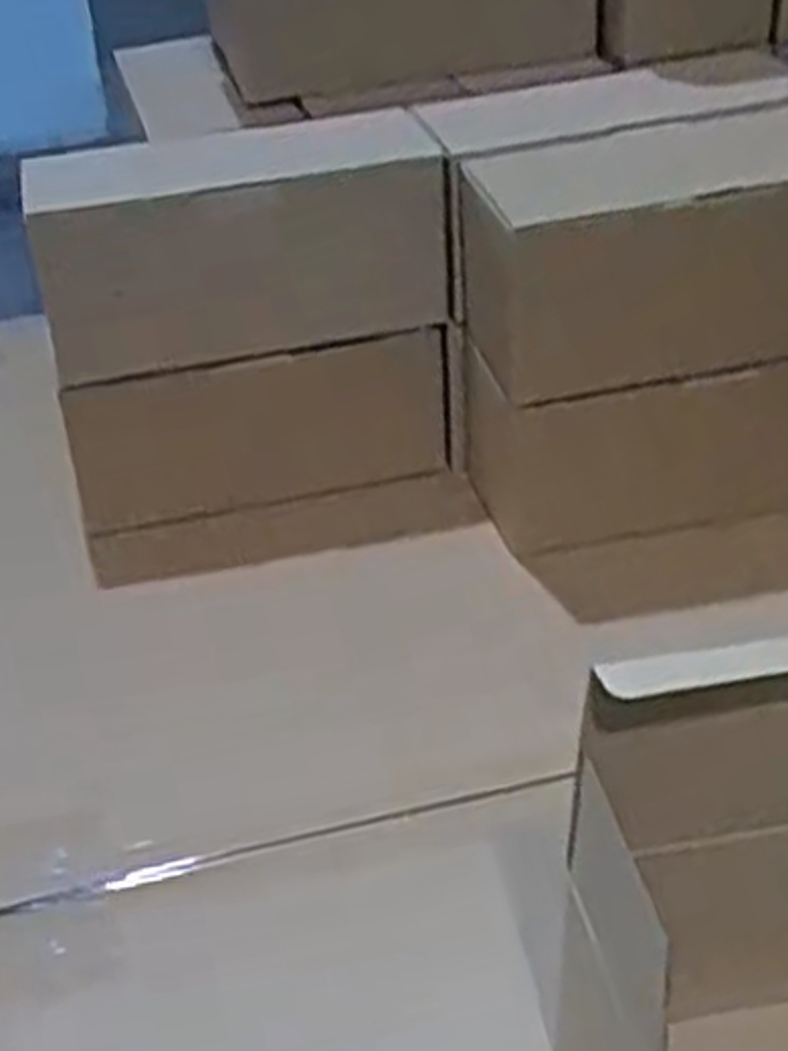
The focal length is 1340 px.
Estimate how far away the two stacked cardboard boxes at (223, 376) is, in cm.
75.6
